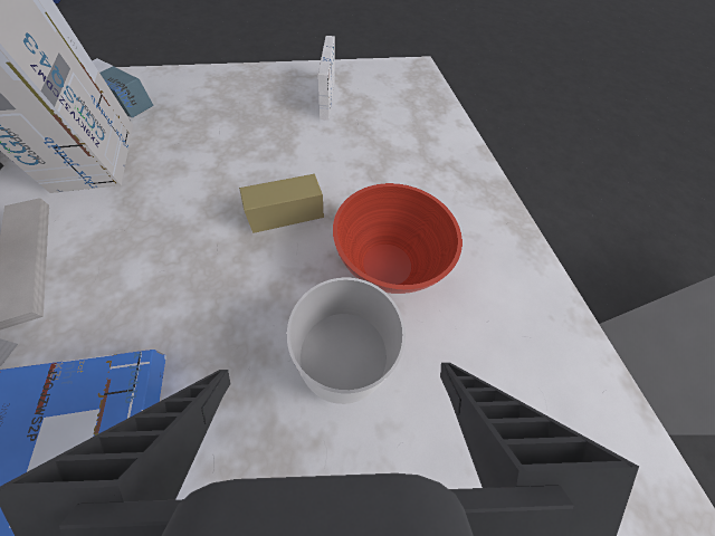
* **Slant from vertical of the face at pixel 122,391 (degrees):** 90 degrees
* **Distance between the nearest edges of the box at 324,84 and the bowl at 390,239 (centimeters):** 18 centimetres
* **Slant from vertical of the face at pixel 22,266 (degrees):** 90 degrees
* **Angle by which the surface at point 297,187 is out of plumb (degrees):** 90 degrees
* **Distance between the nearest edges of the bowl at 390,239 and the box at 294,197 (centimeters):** 4 centimetres
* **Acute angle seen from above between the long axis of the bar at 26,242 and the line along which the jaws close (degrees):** 68 degrees
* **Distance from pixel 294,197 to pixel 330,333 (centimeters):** 13 centimetres
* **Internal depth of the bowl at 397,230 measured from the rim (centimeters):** 5 centimetres
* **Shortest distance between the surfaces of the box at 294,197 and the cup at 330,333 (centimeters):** 11 centimetres
